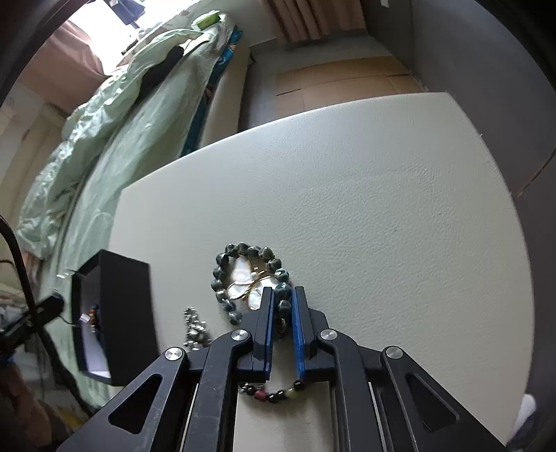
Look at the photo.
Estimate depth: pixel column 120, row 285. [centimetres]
Around 14.2 cm.
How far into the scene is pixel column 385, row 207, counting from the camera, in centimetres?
Around 12.3 cm.
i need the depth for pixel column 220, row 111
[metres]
Around 0.607 m.
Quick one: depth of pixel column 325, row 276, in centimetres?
Around 12.6 cm.
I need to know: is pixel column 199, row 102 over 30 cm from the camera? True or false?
True.
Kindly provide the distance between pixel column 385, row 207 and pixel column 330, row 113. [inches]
Around 3.9 in.
